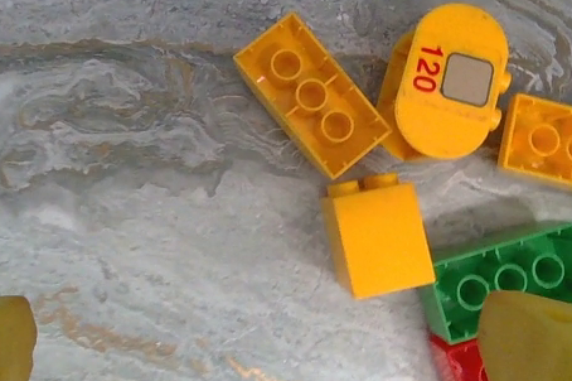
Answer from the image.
> To centre the small green plastic brick at <538, 260>, which direction would be productive to pan, right or left?
1: left 2: right
2
> Which way, leftward or rightward in the camera's view, must the orange lego at <286, 66> be slid to knock into the small green plastic brick at <538, 260>?
1: rightward 2: leftward
1
